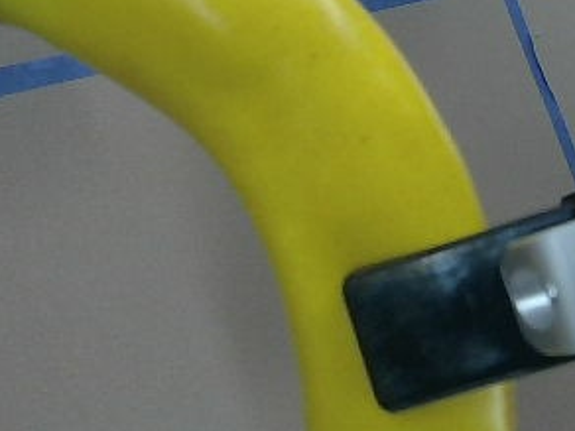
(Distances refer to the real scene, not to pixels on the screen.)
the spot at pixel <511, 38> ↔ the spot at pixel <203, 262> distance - 0.225 m.
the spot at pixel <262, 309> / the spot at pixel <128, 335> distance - 0.057 m.
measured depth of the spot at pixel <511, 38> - 0.475 m.
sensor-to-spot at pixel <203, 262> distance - 0.349 m.
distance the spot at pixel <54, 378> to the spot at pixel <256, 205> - 0.177 m.
